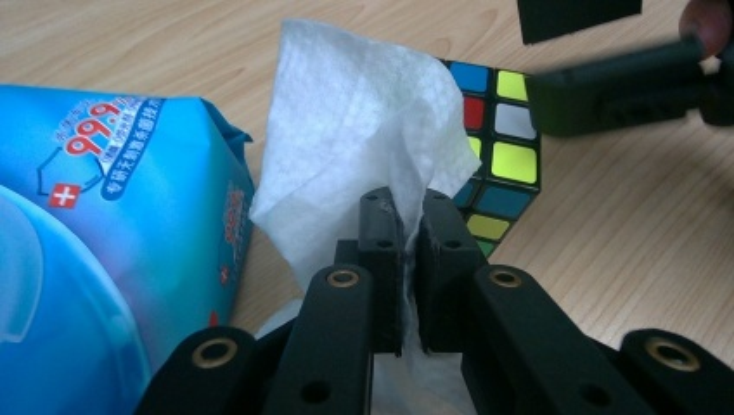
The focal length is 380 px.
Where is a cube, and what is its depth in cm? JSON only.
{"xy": [504, 146], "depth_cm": 12.6}
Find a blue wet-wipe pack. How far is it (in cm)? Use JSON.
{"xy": [106, 227], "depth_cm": 9.8}
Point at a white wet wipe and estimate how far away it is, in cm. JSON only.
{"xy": [347, 130], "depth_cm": 9.4}
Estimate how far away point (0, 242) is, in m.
0.092
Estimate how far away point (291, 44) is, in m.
0.097
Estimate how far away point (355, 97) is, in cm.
9.4
